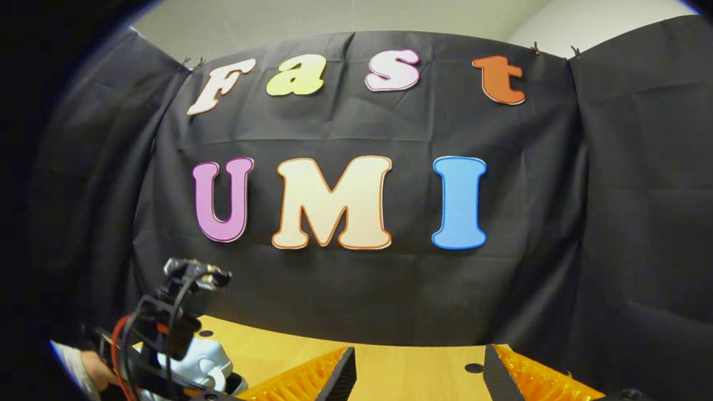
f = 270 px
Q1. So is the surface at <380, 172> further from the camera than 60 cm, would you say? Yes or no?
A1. Yes.

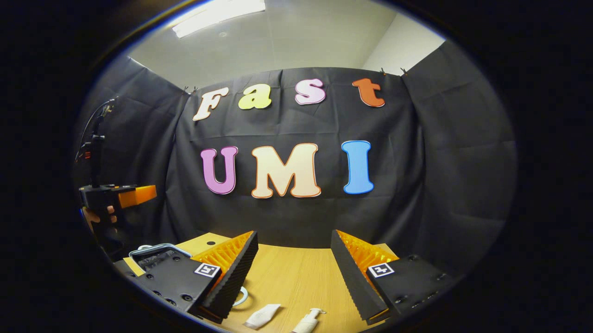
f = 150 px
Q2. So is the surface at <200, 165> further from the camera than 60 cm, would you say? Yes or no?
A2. Yes.

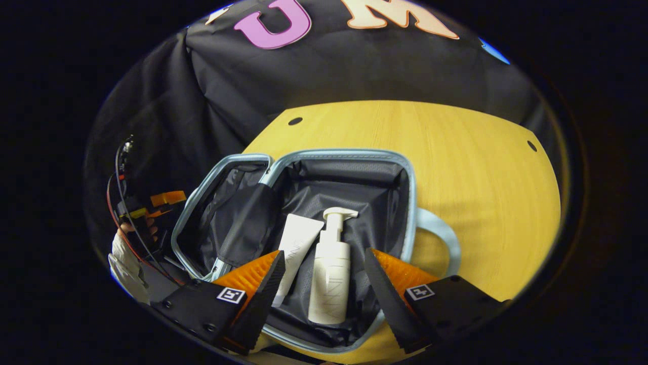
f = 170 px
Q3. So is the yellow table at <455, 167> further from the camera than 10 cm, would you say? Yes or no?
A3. Yes.

